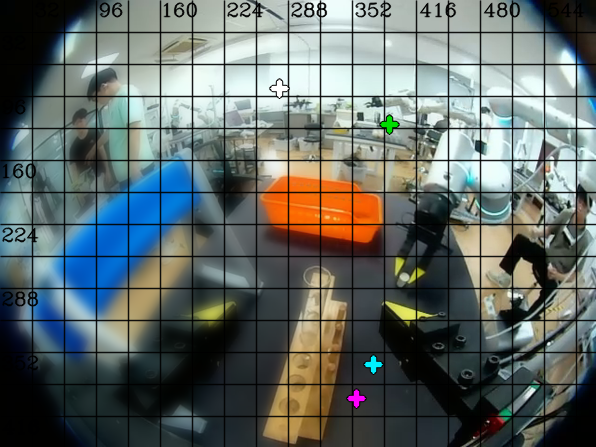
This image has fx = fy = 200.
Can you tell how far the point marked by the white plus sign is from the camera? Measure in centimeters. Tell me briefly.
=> Depth: 418 cm.
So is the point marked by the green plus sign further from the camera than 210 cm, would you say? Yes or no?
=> Yes
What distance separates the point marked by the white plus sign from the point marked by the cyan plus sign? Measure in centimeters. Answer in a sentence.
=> It's about 569 cm.
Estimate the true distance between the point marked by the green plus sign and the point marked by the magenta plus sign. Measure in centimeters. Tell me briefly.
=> Straight line: 392 cm.
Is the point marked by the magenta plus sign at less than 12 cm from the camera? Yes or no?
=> No
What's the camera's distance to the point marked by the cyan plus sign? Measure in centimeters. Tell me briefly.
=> Roughly 25 cm.
